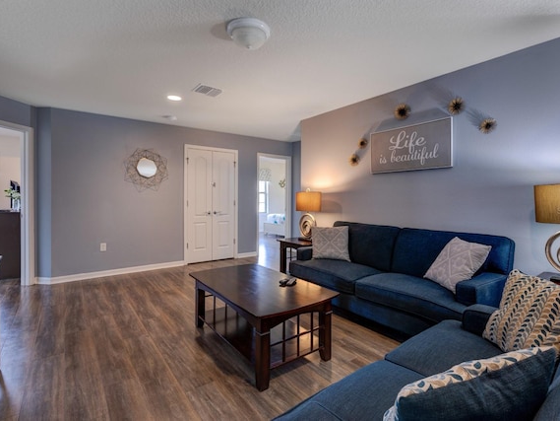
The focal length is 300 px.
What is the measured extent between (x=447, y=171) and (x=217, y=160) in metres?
3.86

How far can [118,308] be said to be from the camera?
3267 millimetres

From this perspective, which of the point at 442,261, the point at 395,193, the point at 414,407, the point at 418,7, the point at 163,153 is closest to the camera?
the point at 414,407

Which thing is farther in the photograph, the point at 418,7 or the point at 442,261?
the point at 442,261

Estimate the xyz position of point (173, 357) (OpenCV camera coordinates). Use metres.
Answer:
(-0.82, 1.13, 2.28)

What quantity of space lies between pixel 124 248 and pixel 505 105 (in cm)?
512

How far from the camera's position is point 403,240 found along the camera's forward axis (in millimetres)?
3135

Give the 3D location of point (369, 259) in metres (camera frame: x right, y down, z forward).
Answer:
(1.00, 0.55, 3.34)

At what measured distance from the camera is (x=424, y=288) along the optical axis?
2.48 meters

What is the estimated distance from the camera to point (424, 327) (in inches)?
92.0

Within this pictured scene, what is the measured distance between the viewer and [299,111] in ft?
14.0

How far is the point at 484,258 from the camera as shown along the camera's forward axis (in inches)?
94.6

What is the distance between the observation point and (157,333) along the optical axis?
8.77 feet

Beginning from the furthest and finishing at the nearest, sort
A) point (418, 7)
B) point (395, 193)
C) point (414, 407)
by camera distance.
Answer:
point (395, 193) > point (418, 7) > point (414, 407)

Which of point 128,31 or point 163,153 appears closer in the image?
point 128,31

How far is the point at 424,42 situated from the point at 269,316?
2427 mm

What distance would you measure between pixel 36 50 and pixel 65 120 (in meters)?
1.93

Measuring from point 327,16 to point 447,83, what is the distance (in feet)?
5.47

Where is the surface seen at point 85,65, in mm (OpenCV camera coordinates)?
(-1830, -1357, 2790)

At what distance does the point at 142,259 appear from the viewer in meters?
4.83

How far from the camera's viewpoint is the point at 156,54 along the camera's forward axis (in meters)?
2.60

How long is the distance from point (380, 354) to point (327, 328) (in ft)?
1.68

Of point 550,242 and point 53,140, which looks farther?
point 53,140
